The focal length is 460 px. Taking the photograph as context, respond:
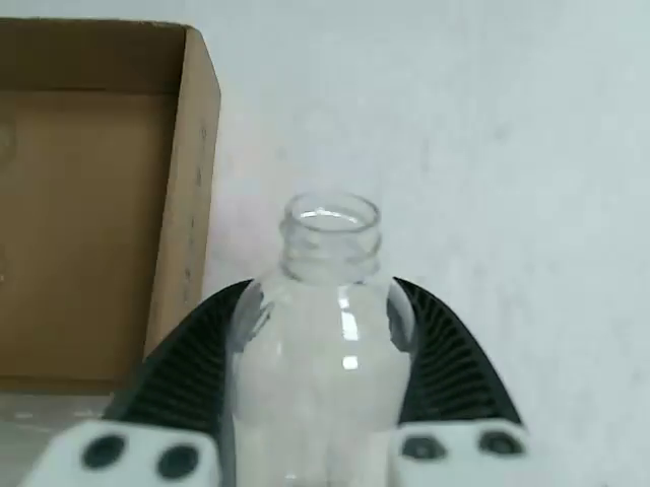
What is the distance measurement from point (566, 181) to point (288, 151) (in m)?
0.16

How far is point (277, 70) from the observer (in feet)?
0.90

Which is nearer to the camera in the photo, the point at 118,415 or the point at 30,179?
the point at 118,415

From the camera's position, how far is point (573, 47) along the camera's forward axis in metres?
0.28

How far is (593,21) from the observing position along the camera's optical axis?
0.945ft

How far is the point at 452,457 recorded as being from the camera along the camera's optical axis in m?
0.07

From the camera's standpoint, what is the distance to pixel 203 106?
0.756 ft

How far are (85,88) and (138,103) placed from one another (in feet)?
0.10

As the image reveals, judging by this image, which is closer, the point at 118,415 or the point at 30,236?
the point at 118,415

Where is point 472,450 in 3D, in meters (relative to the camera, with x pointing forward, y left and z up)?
(0.076, -0.023, -0.034)

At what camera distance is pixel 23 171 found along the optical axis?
25.0 centimetres

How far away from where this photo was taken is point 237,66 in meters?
0.28

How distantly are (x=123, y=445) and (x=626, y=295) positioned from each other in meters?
0.25

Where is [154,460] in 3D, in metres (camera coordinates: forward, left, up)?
(0.072, 0.028, -0.034)

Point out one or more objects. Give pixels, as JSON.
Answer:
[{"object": "uncapped bottle", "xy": [330, 228]}]

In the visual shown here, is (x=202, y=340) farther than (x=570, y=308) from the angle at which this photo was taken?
No

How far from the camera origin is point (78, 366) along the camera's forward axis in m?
0.22

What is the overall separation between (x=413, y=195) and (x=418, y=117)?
50 mm
